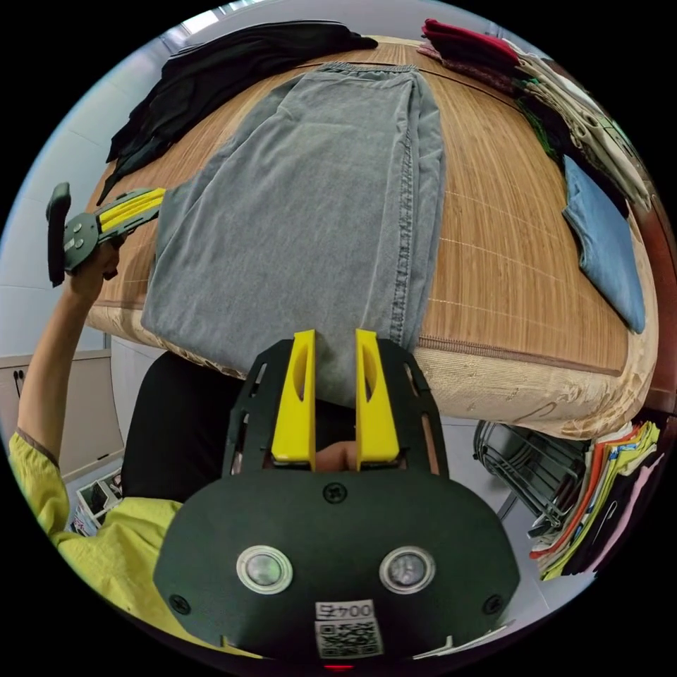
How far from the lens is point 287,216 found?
17.8 centimetres

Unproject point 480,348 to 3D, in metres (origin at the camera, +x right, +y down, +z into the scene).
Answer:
(0.143, 0.004, 0.165)

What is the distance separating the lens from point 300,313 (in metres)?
0.177

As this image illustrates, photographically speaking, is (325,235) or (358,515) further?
(325,235)

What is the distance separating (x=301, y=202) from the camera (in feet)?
0.578

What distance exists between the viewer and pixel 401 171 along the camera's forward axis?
0.153 metres

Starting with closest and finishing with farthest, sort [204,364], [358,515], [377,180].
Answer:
[358,515] → [377,180] → [204,364]

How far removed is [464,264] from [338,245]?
0.130 metres

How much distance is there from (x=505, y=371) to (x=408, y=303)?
13.2cm

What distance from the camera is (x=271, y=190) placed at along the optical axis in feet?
0.581

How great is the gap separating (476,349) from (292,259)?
0.660 ft

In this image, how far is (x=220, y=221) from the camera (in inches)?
7.09

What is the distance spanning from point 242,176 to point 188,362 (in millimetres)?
279

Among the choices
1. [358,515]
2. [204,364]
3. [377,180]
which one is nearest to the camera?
[358,515]

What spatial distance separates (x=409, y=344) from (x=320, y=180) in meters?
0.198

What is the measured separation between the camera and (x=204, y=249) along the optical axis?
18.2 centimetres

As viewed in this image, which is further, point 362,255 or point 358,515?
point 362,255

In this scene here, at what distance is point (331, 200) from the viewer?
0.173m

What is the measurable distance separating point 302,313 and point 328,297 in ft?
0.093

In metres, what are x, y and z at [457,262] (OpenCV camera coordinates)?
(0.122, -0.082, 0.168)

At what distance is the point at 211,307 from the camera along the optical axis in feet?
0.601

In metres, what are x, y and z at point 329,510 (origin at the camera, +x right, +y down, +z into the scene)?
(-0.002, 0.044, 0.041)
